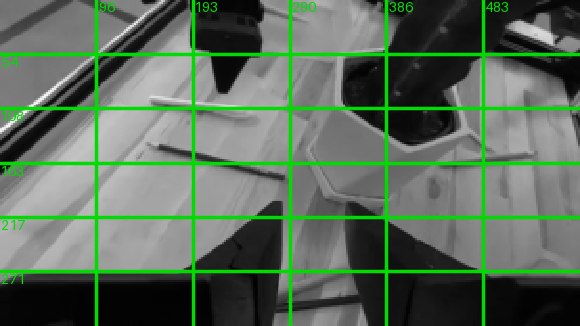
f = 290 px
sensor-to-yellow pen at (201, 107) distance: 40 cm.
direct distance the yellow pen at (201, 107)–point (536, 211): 50 cm.
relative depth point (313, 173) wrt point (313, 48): -10 cm.
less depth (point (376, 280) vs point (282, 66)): Point (376, 280).
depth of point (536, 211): 42 cm.
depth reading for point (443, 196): 40 cm.
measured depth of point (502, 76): 58 cm.
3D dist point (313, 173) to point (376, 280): 30 cm.
